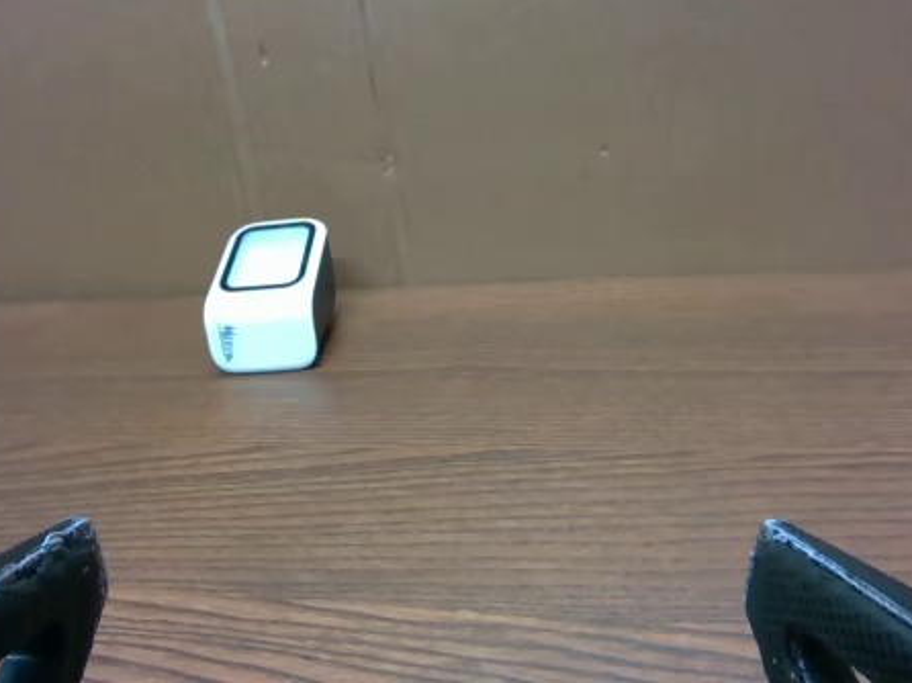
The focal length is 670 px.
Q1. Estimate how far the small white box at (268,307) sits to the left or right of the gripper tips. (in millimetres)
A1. 122 mm left

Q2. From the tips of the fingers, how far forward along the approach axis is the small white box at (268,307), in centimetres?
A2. 39.6 cm

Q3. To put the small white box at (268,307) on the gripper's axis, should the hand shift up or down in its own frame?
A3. down

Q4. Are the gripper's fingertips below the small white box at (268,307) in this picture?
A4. yes

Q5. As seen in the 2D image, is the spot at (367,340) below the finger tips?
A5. no

